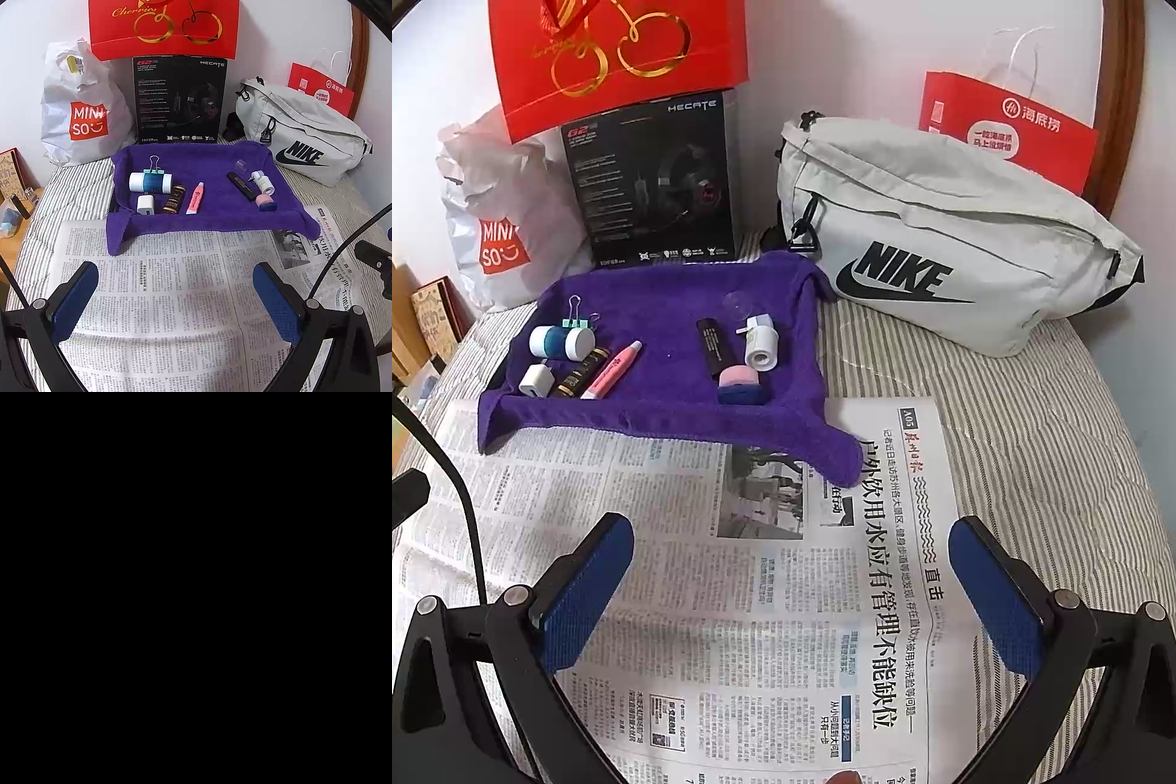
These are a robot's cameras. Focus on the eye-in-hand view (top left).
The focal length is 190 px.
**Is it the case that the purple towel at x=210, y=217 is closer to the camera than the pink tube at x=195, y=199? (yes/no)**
yes

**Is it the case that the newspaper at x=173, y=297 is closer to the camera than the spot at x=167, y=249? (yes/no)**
yes

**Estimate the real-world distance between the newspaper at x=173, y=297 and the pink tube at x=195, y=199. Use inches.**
6.6 in

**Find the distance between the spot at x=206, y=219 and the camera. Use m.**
0.278 m

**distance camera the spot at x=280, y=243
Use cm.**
29.8 cm

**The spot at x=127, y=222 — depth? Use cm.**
25.5 cm

